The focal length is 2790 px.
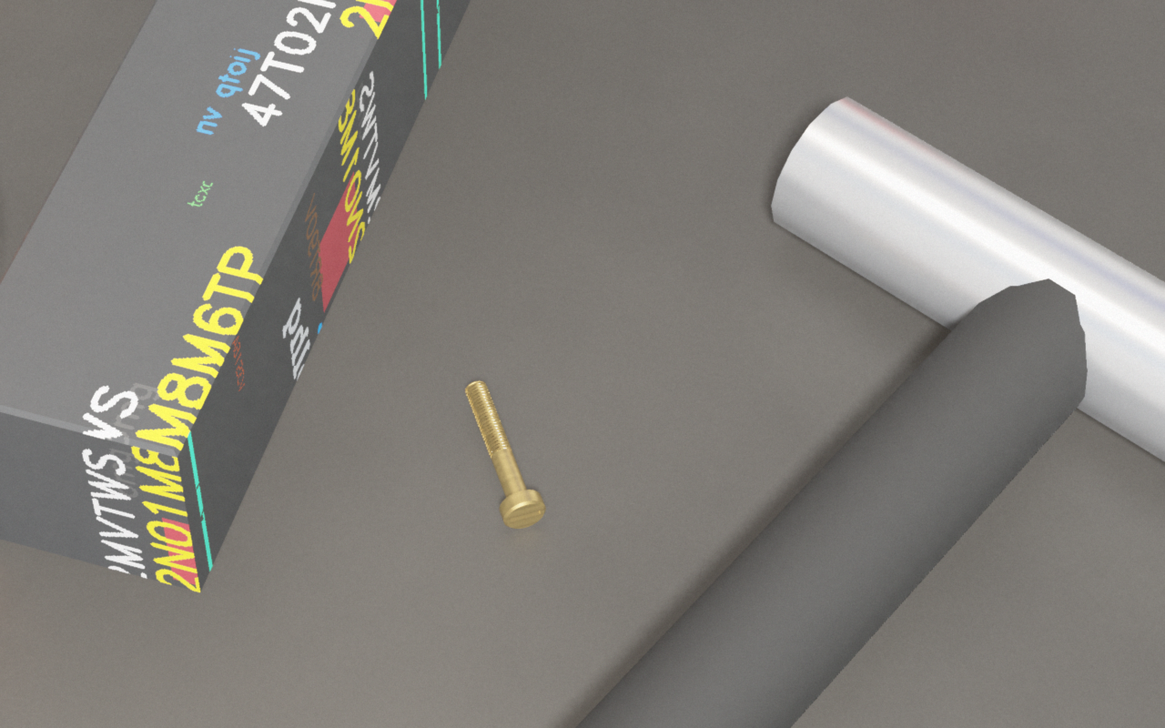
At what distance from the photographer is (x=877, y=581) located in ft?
1.47

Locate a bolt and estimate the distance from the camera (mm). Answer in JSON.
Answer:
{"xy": [515, 490], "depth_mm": 475}

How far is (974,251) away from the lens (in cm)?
48.4

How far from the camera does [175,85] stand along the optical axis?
19.04 inches

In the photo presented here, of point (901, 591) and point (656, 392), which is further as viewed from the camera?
point (656, 392)

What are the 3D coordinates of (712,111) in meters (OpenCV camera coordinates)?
(0.025, -0.049, 0.537)

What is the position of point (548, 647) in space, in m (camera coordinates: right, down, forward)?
(-0.006, 0.047, 0.462)

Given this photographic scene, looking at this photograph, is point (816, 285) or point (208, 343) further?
point (816, 285)

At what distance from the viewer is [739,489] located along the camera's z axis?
483 millimetres

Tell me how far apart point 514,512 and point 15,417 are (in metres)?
0.09

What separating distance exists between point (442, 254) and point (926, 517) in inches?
4.38

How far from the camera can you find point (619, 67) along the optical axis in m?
0.54

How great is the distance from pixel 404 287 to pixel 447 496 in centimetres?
4.7

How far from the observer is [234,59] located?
488 millimetres

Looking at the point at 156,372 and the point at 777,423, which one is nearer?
the point at 156,372

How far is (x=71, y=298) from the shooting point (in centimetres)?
45.4

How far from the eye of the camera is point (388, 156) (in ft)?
1.70

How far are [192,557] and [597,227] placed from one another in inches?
4.18
